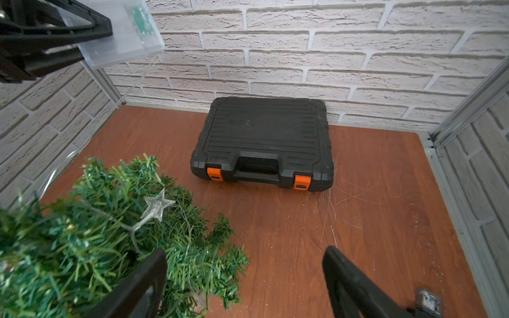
The physical width of the ribbed black tool case comes out to 351 millimetres.
The distance from the camera to the ribbed black tool case comes out to 476 millimetres.
